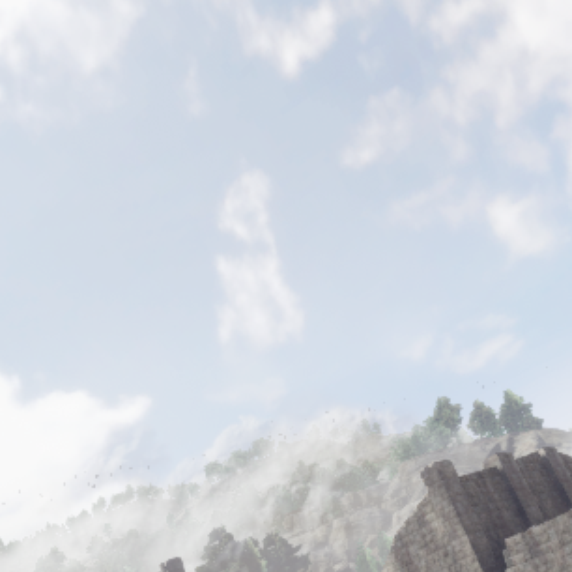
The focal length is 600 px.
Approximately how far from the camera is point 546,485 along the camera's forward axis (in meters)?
33.7

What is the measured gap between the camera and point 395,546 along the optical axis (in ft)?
108

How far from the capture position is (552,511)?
32.5m

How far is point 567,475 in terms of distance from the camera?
34528 mm

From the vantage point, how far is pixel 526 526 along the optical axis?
30878 mm

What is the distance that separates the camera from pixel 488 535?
96.3 ft

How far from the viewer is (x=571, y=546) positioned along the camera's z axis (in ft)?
76.2

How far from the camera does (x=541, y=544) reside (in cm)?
2446
